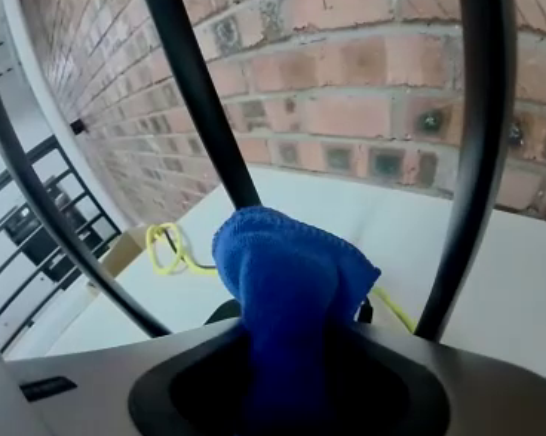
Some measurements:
What's the depth to point (290, 343)?
Options: 8.5 cm | 5.7 cm
8.5 cm
From the camera, how far is the blue cloth at (290, 273)?
Options: 4.5 cm | 3.1 cm | 6.5 cm | 9.3 cm
9.3 cm
The blue cloth at (290, 273) to point (474, 269), how far?
Options: 8.5 cm | 3.9 cm | 1.8 cm | 18.6 cm
18.6 cm
Distance of point (276, 372) from the lens?
Options: 8.5 cm | 16.2 cm
8.5 cm
